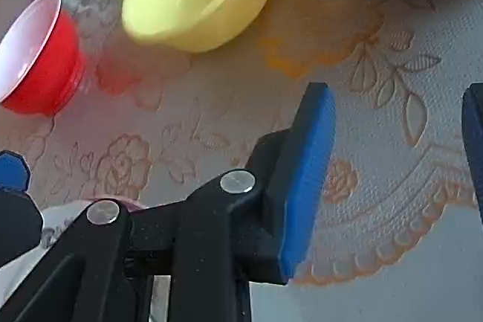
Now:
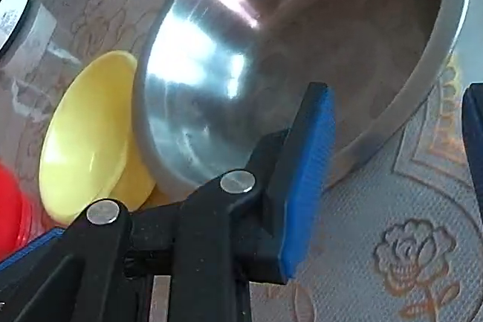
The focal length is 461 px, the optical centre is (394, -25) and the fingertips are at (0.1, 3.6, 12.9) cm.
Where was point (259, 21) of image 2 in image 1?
out of view
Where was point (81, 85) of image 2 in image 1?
out of view
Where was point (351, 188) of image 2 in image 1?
[468, 6]
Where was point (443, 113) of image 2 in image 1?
out of view
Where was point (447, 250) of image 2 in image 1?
out of view
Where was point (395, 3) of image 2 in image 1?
out of view
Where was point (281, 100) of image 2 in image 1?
out of view
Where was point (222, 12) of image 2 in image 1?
out of view
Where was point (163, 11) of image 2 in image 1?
out of view
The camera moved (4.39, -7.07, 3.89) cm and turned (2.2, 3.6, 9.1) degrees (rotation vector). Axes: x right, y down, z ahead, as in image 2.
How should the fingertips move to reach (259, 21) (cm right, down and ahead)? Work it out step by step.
In image 1: out of view, so can't triangulate
Estimated depth ≈ 23.7 cm
Right of the camera ≈ -7.2 cm
Down from the camera ≈ 2.5 cm
From the fingertips = (right, down, depth) - fingertips = (-7.2, 2.5, 23.7) - (0.1, 3.6, 12.9) = (-7.3, -1.1, 10.8) cm
Would the fingertips close on that exact spot? no
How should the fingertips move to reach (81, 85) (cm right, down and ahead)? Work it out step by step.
In image 1: out of view, so can't triangulate
Estimated depth ≈ 25.1 cm
Right of the camera ≈ -21.1 cm
Down from the camera ≈ 7.4 cm
From the fingertips = (right, down, depth) - fingertips = (-21.1, 7.4, 25.1) - (0.1, 3.6, 12.9) = (-21.2, 3.8, 12.2) cm
Would the fingertips close on that exact spot? no
